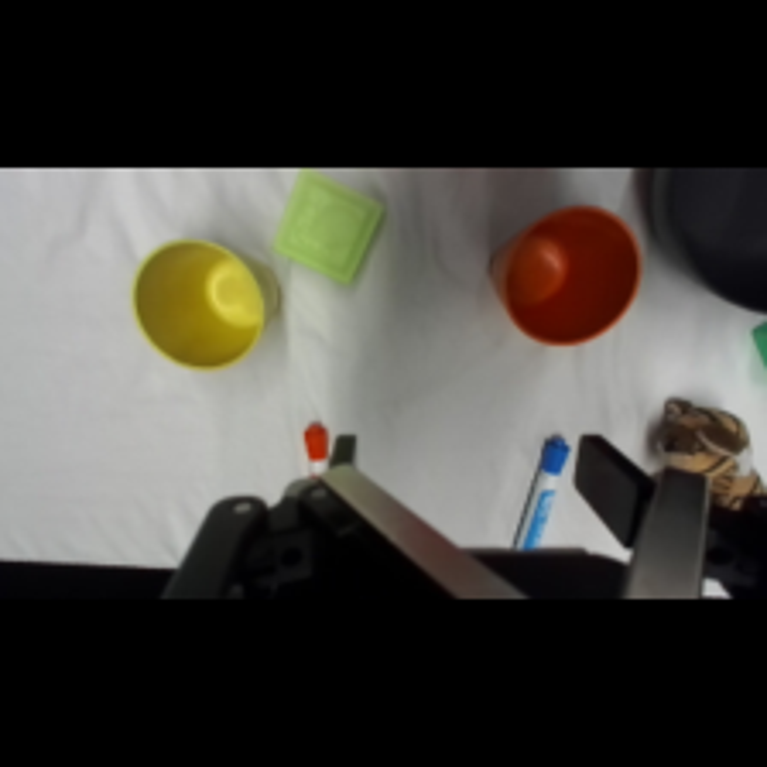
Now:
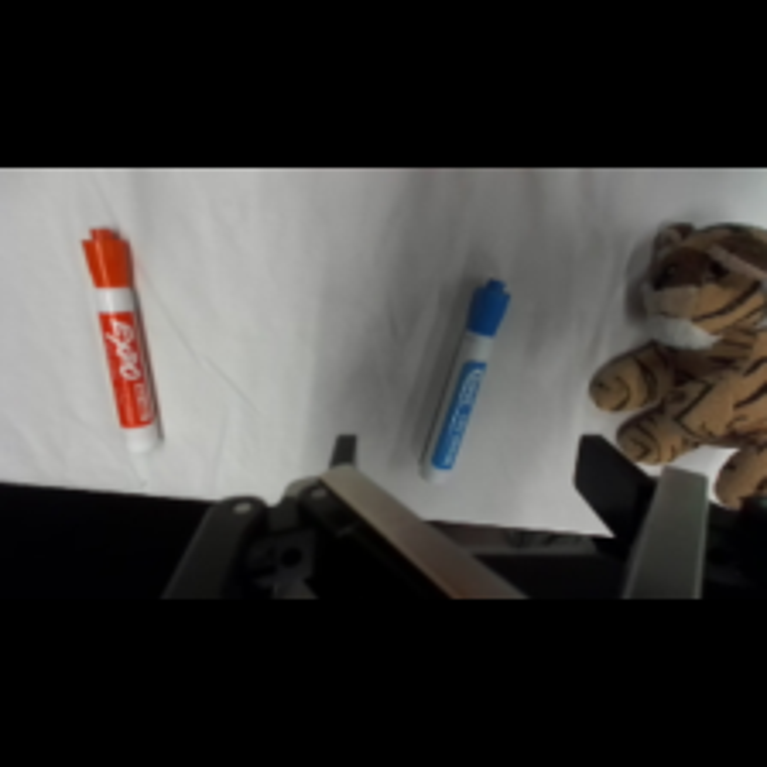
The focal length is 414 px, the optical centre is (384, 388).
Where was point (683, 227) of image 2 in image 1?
[682, 403]
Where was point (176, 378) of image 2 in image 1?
hidden
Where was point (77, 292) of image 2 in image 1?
[295, 460]
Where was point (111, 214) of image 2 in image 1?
[319, 416]
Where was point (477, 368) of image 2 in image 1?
[550, 493]
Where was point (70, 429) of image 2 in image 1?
hidden
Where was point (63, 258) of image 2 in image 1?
[288, 441]
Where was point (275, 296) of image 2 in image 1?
[416, 454]
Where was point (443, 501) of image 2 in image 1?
hidden
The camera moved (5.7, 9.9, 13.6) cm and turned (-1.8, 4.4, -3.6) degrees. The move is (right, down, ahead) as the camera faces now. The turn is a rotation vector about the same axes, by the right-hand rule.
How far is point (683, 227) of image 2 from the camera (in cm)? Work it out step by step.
Same point in image 1: (682, 403)
Lens distortion: small
With the camera's turn undone = (682, 403) rotated by (1.8, -4.4, 3.6) degrees = (635, 406)
Parallax in y = 406 - 227 = 179 px
Pixels from centre = 406 - 388 = 18 px
Depth = (focal length × move down - pixels from centre × move ahead) / parallax = (414 × 9.9 - 18 × 13.6) / 179 = (4098.6 - 244.8) / 179 = 3853.8 / 179 = 21.5 cm
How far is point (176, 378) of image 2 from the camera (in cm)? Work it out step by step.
Same point in image 1: hidden, so can't triangulate
Depth ≈ 24.5 cm
